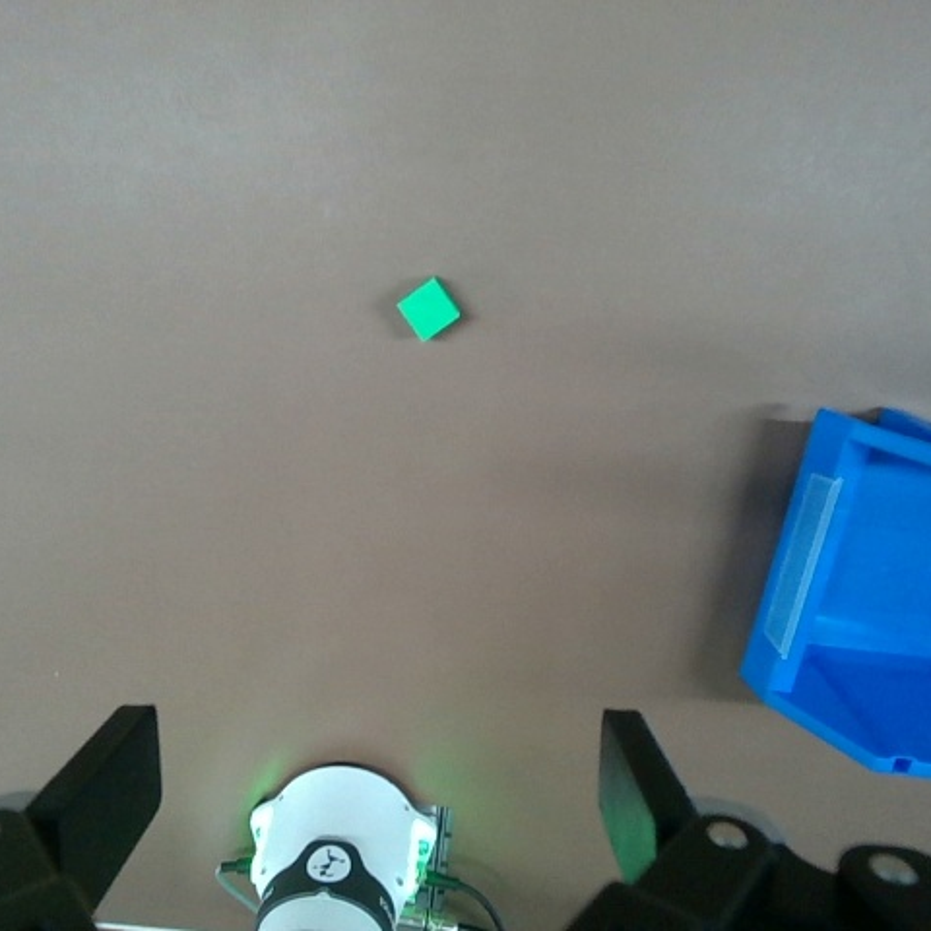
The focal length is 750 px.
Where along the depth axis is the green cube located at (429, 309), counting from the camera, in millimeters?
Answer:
585 mm
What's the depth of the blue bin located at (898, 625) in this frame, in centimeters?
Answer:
65.3 cm
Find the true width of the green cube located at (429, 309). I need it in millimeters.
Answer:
37 mm
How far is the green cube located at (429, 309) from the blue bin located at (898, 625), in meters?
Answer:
0.492 m
